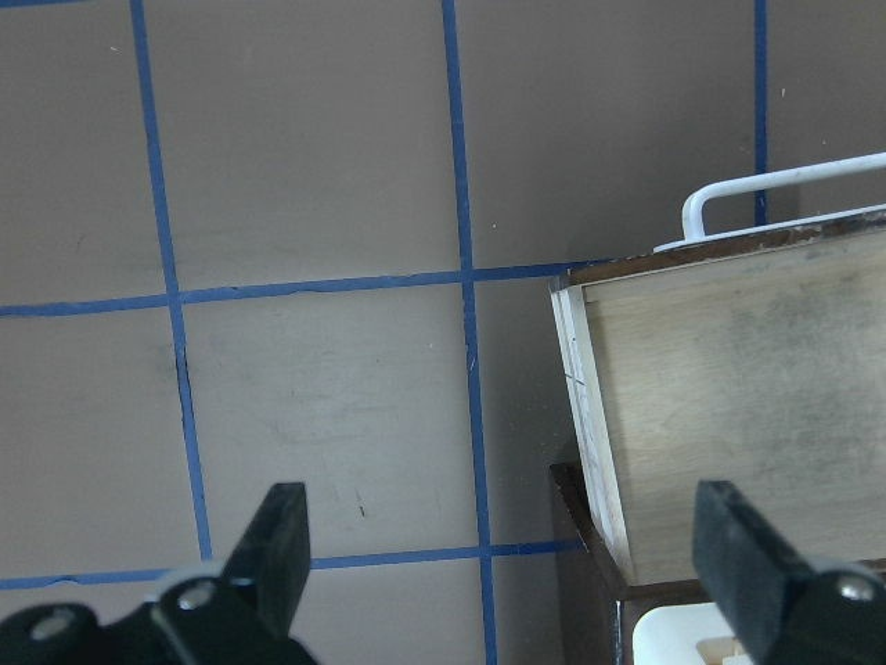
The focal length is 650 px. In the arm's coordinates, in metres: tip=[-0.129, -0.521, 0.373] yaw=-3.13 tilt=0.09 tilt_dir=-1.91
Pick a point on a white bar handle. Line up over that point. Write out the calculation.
White bar handle: pixel (694, 208)
Where the gripper would land: (466, 321)
Offset right in the image: about 0.131 m
Offset up in the image: about 0.079 m
Image right, in the arm's axes = (cos(yaw), sin(yaw)) = (cos(-3.13), sin(-3.13)) = (-1.000, -0.012)
Image up, in the arm's axes = (-sin(yaw), cos(yaw)) = (0.012, -1.000)
Move = offset right * image right + offset up * image up = 0.131 * (-1.000, -0.012) + 0.079 * (0.012, -1.000) = (-0.130, -0.081) m
Goal = tip + move = (-0.129, -0.521) + (-0.130, -0.081) = (-0.259, -0.602) m
Length of the move = sqrt((-0.130)^2 + (-0.081)^2) = 0.153 m
Lined up already (within 0.02 m)? 0.153 >= 0.02, so no
